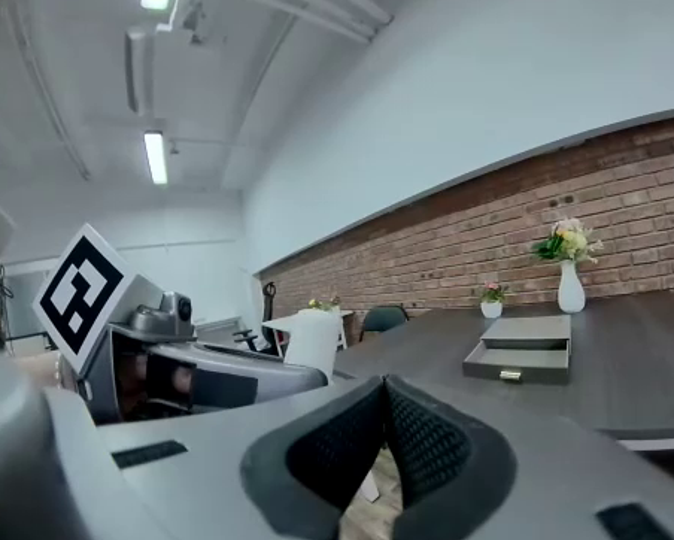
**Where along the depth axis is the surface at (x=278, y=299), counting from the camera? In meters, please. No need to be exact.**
3.41 meters

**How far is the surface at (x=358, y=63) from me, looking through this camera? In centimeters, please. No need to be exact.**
134 centimeters

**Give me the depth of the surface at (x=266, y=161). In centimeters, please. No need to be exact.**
295 centimeters

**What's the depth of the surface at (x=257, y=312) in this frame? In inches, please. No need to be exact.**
155 inches

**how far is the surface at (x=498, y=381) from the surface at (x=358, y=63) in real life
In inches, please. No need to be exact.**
81 inches

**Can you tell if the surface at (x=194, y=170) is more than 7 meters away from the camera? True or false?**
false

